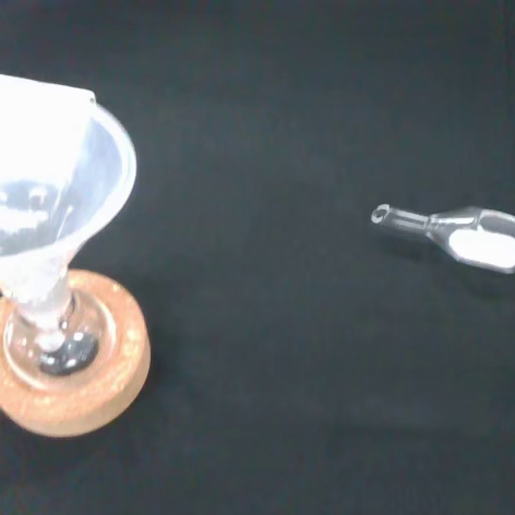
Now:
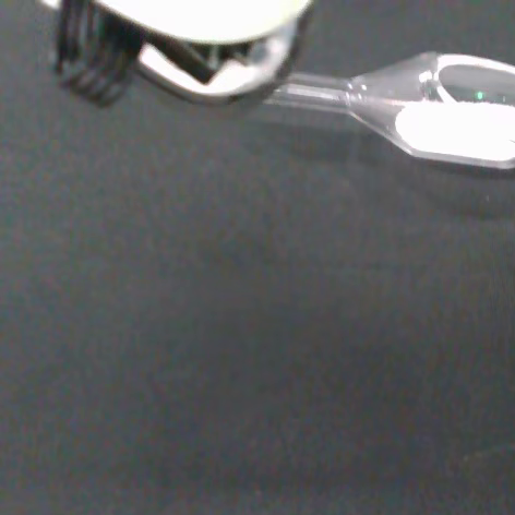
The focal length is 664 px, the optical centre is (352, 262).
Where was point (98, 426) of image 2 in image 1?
[302, 392]
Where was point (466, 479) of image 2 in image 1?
[486, 433]
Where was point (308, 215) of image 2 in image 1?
[402, 289]
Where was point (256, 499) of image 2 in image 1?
[383, 435]
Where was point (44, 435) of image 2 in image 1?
[275, 395]
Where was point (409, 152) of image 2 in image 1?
[457, 259]
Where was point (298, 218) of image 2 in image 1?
[397, 290]
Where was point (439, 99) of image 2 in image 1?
[475, 230]
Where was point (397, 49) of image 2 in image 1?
[448, 197]
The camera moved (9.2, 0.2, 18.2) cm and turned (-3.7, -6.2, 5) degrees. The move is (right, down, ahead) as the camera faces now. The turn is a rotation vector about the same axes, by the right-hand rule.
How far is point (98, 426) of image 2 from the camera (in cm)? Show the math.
In image 1: (302, 392)
Lens distortion: small
With the camera's turn undone = (302, 392) rotated by (3.7, 6.2, -5) degrees = (384, 349)
Shift in x = 384 - 98 = 286 px
Pixels from centre = 384 - 352 = 32 px
Depth = (focal length * move right - pixels from centre * move ahead) / shift = (664 * 9.2 - 32 * 18.2) / 286 = (6108.8 - 582.4) / 286 = 5526.4 / 286 = 19.3 cm
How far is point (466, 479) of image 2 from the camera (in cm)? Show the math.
In image 1: (486, 433)
Lens distortion: small
With the camera's turn undone = (486, 433) rotated by (3.7, 6.2, -5) degrees = (573, 377)
Shift in x = 573 - 466 = 107 px
Pixels from centre = 573 - 352 = 221 px
Depth = (focal length * move right - pixels from centre * move ahead) / shift = (664 * 9.2 - 221 * 18.2) / 107 = (6108.8 - 4022.2) / 107 = 2086.6 / 107 = 19.5 cm
